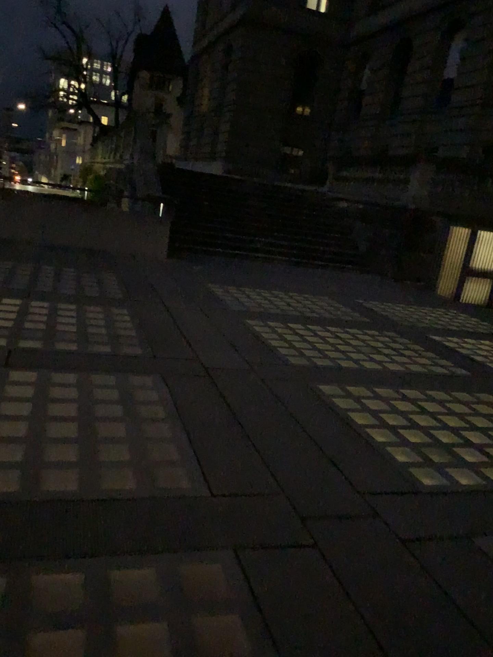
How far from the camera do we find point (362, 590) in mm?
2184

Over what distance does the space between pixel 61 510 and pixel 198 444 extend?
96cm

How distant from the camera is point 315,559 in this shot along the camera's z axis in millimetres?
2311

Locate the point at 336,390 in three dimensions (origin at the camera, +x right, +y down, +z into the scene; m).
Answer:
(0.74, 0.56, 4.41)

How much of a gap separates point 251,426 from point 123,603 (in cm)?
170

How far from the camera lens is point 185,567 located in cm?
212

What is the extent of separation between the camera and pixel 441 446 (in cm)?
369

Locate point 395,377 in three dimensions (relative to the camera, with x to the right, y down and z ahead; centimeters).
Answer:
(137, 51, 497)

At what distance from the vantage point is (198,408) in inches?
143

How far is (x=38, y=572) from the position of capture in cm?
198

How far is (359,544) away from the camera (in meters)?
2.47

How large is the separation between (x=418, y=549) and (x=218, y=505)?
3.11ft

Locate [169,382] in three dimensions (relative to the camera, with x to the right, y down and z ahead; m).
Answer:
(-0.56, 0.45, 3.98)

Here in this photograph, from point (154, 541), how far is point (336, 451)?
145 centimetres

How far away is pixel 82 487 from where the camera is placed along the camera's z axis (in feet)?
8.43

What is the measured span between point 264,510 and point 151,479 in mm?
581

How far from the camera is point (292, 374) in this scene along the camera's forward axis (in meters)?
4.59
